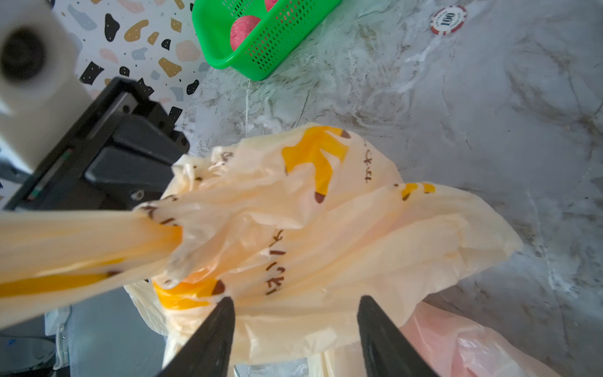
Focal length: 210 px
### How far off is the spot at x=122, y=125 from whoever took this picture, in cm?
13.0 cm

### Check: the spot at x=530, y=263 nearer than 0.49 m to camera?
yes

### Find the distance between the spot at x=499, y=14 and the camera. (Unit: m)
0.263 m

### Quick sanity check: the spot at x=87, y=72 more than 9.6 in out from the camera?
yes

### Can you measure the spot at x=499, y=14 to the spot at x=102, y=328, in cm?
96.3 cm

